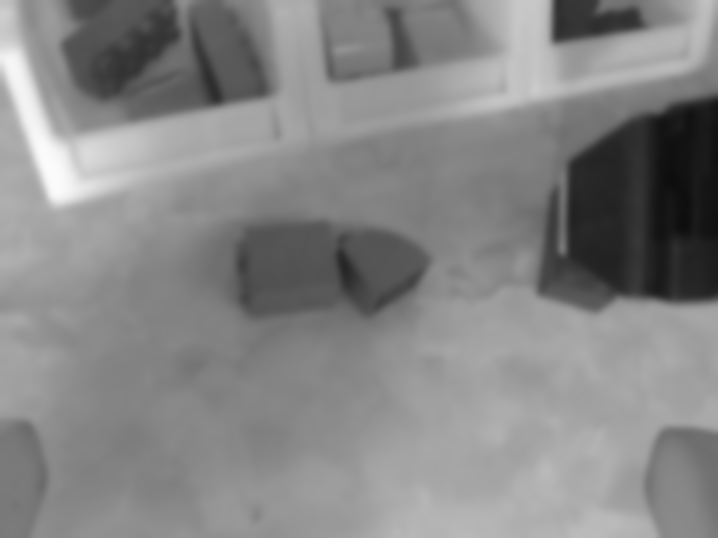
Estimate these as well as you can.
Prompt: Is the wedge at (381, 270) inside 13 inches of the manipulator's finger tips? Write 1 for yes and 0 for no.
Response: 1

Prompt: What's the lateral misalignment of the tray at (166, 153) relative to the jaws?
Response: Left 3.1 inches

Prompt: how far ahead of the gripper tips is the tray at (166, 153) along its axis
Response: 7.5 inches

